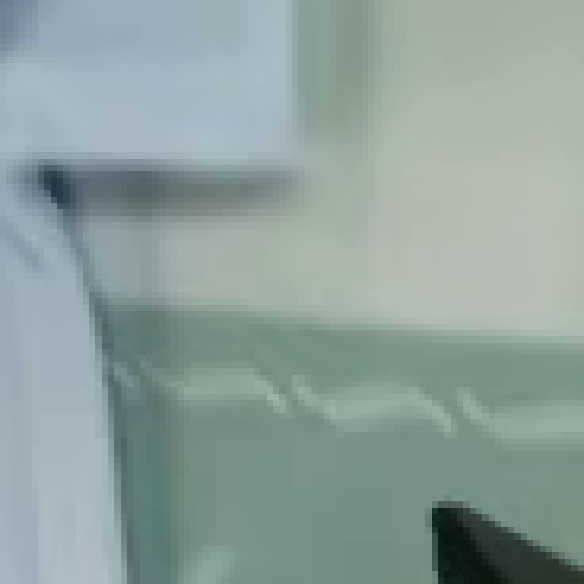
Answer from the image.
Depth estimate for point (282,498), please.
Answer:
13.0 in
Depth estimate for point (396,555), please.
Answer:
12.7 in
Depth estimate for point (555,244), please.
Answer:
11.2 in
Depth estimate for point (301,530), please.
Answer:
13.0 in
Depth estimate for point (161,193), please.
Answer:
12.4 in
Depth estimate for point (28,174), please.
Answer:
12.8 in
